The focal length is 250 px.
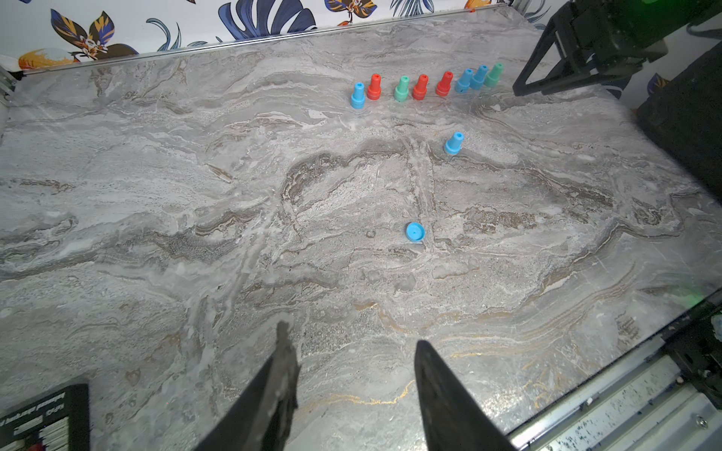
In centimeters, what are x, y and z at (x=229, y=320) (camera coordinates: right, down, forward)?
(-14.6, 11.8, 29.3)

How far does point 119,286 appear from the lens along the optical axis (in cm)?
30.0

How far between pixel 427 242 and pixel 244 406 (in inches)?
12.66

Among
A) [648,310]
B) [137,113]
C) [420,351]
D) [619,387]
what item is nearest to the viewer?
[420,351]

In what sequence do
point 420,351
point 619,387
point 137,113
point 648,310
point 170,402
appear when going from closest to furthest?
point 420,351 → point 170,402 → point 619,387 → point 648,310 → point 137,113

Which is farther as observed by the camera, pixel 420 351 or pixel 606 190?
pixel 606 190

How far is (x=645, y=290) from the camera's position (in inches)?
13.91

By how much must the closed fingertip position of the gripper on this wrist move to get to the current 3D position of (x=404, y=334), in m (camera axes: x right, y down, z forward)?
(0.058, 0.086, 0.208)

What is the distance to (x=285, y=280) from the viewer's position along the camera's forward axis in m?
0.319

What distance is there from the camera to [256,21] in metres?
0.546

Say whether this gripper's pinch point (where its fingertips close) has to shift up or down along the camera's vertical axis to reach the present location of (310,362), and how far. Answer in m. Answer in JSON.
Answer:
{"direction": "down", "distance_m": 0.106}

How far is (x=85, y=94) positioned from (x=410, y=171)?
22.29 inches

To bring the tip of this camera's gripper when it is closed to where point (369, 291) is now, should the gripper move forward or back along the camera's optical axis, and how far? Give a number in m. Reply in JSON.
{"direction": "forward", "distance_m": 0.226}

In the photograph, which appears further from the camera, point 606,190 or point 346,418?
point 606,190

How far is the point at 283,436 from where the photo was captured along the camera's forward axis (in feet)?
0.288

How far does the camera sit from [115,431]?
0.242m

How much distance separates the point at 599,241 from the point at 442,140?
276mm

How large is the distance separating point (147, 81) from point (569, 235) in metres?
0.748

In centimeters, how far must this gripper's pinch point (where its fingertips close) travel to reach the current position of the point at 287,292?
23.7

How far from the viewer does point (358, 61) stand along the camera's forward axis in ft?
1.747

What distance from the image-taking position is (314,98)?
0.472 m

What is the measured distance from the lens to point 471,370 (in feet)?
0.958

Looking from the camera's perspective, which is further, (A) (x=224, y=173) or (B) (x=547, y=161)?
(B) (x=547, y=161)

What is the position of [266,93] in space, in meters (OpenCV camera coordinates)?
(-0.164, -0.206, 0.468)

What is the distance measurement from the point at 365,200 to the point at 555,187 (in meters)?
0.324

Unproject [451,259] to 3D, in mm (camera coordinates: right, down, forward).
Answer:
(132, 62, 350)

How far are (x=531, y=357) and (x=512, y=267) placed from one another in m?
0.105
